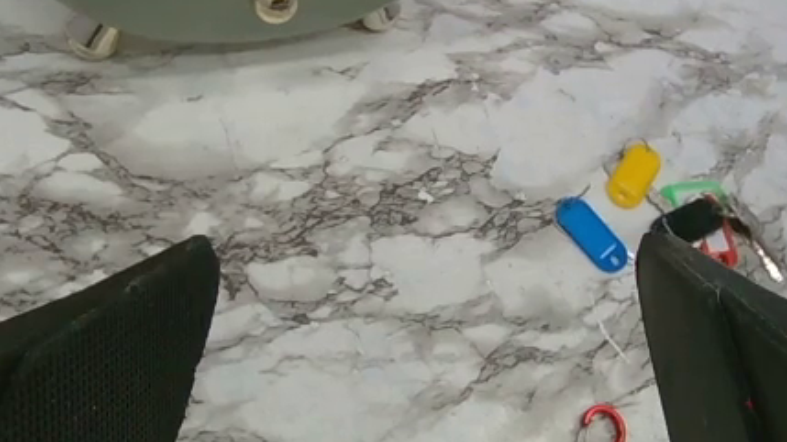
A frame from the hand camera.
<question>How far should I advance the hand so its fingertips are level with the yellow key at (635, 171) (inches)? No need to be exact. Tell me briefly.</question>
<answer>Something like 7 in.</answer>
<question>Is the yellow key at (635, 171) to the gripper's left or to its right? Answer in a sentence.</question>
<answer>I'm going with right.</answer>
